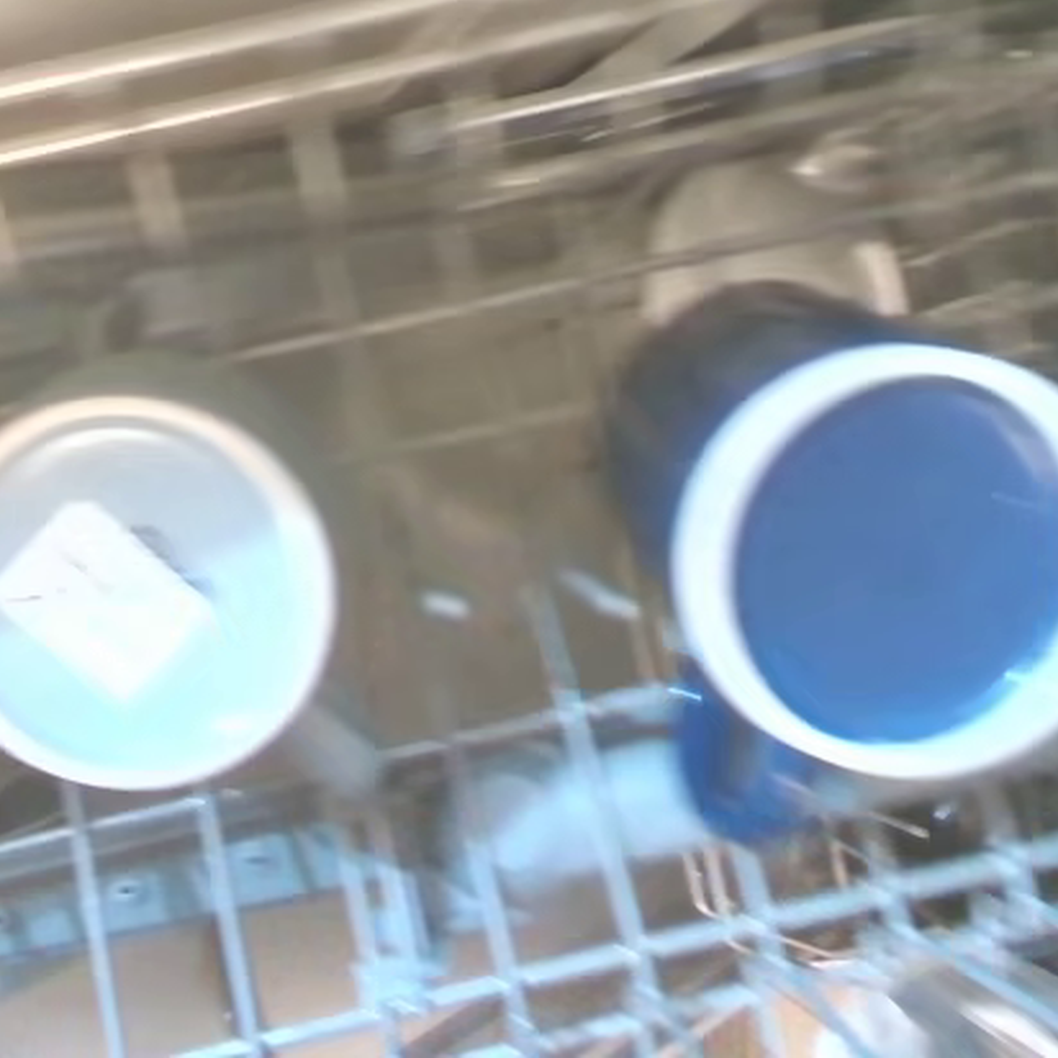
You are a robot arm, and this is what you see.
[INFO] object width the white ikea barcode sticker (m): 0.035
